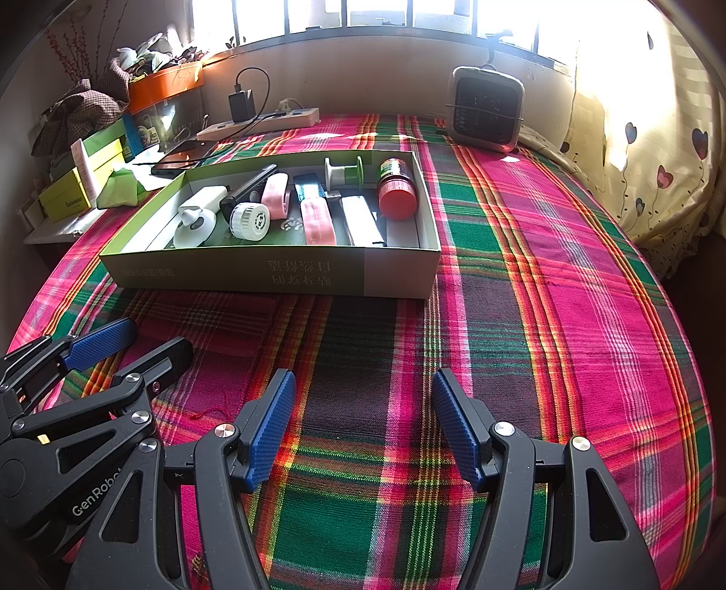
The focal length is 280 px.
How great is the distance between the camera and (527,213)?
0.746 ft

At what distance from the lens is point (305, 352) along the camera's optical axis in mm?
136

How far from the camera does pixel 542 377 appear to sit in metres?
0.121

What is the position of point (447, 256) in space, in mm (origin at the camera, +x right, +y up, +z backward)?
(59, 33, -182)

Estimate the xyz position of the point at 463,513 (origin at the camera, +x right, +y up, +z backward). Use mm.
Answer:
(42, -85, -84)

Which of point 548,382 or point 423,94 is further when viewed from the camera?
point 423,94

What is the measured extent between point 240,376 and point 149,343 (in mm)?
75

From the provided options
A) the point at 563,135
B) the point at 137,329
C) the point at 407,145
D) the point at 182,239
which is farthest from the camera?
the point at 563,135

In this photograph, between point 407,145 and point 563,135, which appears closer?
point 407,145

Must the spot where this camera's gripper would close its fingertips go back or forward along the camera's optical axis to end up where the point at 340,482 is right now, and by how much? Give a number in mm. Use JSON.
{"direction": "back", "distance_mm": 34}

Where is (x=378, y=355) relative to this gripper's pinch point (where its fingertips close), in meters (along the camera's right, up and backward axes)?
(0.007, 0.012, -0.006)

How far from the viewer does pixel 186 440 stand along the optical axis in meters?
0.103

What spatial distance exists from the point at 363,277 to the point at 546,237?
178 millimetres

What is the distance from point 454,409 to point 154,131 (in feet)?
2.567

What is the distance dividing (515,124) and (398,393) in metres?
0.416

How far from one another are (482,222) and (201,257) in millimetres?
209

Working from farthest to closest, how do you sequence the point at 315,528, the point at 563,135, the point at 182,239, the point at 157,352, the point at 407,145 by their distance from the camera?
the point at 563,135, the point at 407,145, the point at 182,239, the point at 157,352, the point at 315,528

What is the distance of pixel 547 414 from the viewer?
10.8 cm

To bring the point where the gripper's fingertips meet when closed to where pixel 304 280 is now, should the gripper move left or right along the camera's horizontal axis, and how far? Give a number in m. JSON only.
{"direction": "left", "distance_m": 0.032}

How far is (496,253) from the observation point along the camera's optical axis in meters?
0.184

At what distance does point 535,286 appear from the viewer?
16.3 cm

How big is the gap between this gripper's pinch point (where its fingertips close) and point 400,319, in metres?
0.040

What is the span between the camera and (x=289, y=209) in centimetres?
22.0

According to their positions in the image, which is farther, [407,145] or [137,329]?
[407,145]

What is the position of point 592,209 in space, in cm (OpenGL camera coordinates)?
(30.3, 12.4, -25.4)

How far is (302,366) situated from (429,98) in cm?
61.0

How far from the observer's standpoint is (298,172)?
0.240 m
